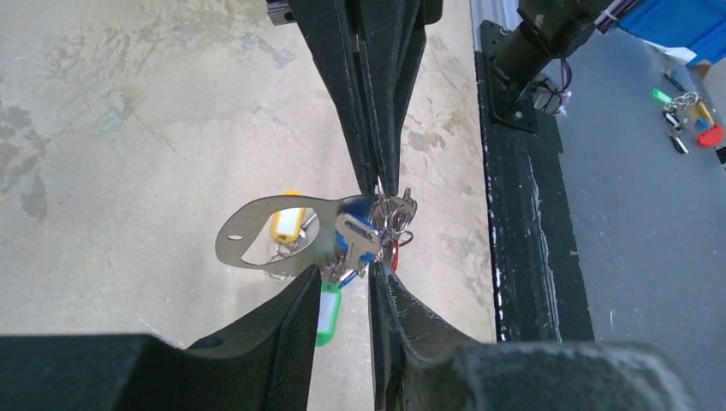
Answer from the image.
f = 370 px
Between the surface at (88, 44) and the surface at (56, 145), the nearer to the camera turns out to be the surface at (56, 145).
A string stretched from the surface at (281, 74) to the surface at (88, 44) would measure sixteen centimetres.
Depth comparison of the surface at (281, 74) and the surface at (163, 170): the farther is the surface at (281, 74).
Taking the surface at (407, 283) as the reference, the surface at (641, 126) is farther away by twenty-seven centimetres.
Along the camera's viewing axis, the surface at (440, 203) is thirty-eight centimetres out.
